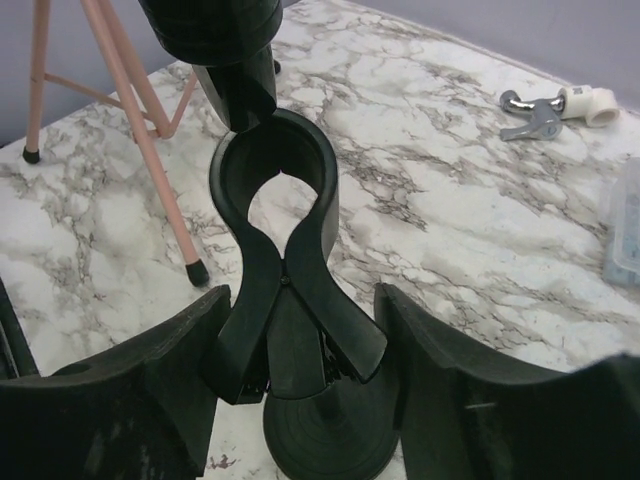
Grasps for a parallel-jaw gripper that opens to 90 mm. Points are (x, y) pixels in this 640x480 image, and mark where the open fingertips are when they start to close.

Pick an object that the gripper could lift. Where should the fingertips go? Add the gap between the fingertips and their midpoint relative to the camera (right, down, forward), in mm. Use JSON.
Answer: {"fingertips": [[542, 93], [576, 131]], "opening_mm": 80, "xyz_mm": [299, -167, 492]}

